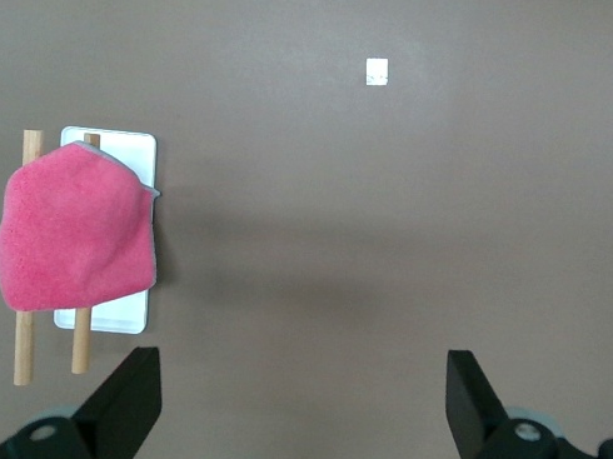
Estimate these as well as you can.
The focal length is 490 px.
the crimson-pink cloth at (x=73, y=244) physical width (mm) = 142
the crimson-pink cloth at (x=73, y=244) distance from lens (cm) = 44
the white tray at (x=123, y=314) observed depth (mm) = 573
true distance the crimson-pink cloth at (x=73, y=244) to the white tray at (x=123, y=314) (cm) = 16
